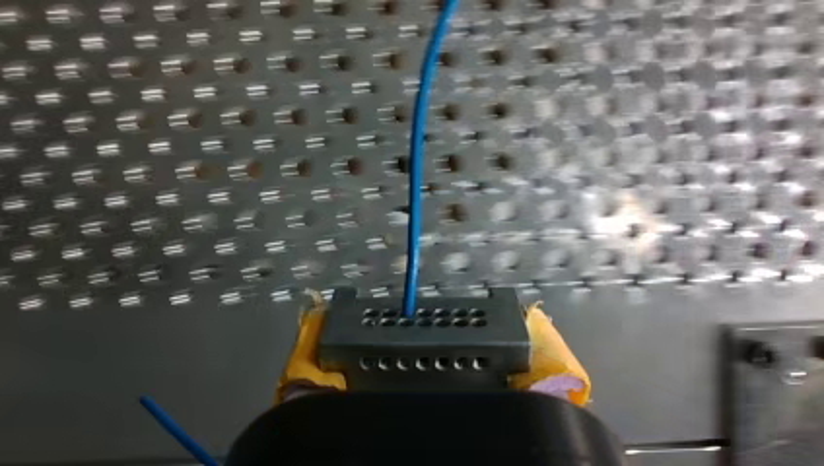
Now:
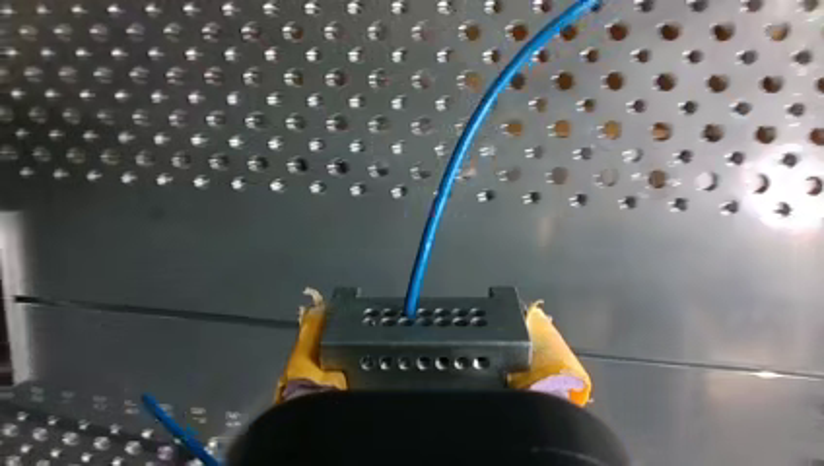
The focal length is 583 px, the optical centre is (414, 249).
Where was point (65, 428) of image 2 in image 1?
out of view
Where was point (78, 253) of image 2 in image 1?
out of view
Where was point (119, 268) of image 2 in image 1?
out of view
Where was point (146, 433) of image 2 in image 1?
out of view
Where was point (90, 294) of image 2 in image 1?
out of view
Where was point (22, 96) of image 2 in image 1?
out of view
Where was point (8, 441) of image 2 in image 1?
out of view
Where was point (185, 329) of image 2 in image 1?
out of view
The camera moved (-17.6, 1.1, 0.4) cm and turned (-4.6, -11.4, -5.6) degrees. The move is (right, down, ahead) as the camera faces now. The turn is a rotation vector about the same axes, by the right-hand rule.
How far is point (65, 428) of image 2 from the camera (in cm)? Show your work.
Match in image 1: out of view, so can't triangulate
Depth ≈ 33.1 cm
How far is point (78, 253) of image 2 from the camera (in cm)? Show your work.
Match in image 1: out of view, so can't triangulate
Depth ≈ 30.9 cm
